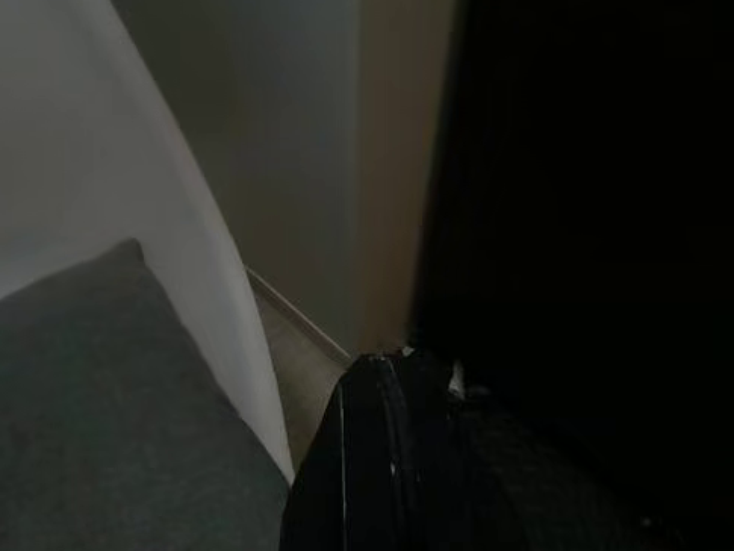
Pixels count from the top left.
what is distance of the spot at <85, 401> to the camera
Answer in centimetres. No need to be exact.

About 36 cm.

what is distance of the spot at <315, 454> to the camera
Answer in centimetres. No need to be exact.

About 8 cm.

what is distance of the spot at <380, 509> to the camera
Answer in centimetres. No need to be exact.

About 7 cm.

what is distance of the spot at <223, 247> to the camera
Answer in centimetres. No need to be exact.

About 47 cm.

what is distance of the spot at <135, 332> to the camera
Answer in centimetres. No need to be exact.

About 41 cm.

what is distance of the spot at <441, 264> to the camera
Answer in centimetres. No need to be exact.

About 82 cm.

